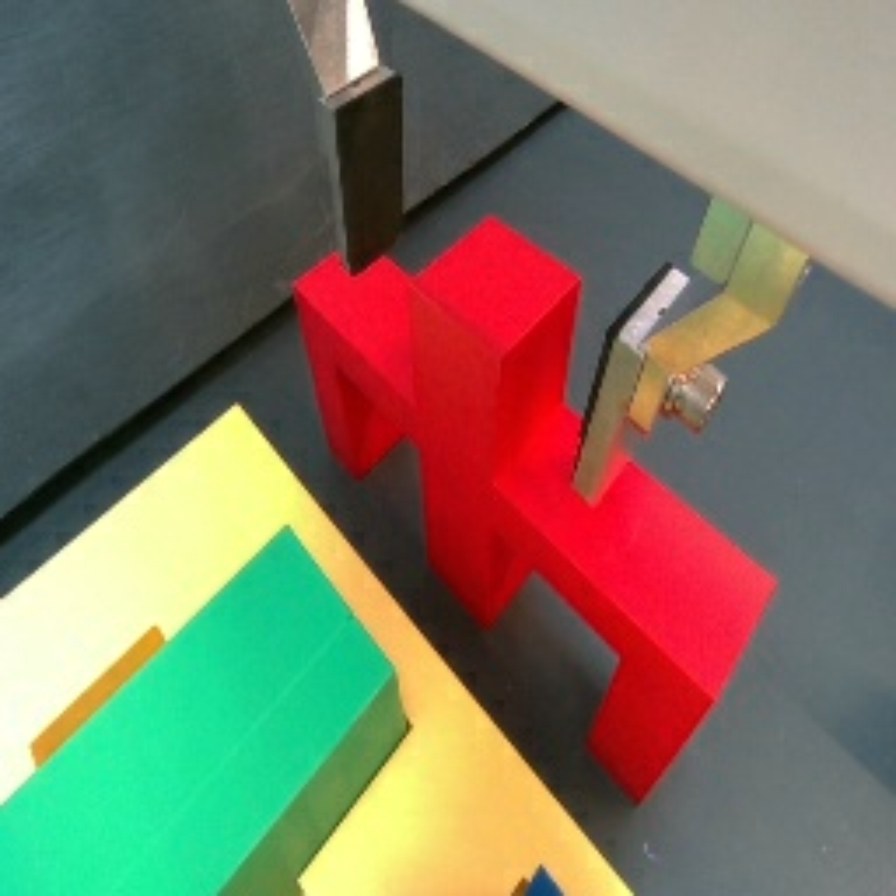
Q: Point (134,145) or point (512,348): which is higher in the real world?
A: point (512,348)
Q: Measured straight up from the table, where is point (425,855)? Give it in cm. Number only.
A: 5.4
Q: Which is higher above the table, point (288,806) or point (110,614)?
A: point (288,806)
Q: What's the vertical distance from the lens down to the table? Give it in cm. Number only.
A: 18.2
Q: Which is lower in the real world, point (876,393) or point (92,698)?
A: point (876,393)
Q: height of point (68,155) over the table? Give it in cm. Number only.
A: 7.1
